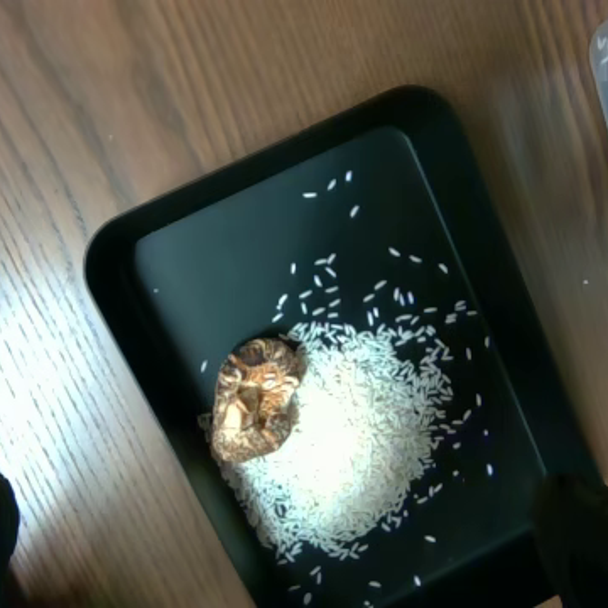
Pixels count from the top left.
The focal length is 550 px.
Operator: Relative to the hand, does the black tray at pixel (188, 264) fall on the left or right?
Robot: I'm going with left.
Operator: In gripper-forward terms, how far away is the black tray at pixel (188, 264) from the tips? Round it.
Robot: Something like 19 cm.
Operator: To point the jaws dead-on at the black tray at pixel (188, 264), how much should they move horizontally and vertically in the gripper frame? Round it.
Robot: It's 4 cm left and 3 cm down in the gripper's frame.
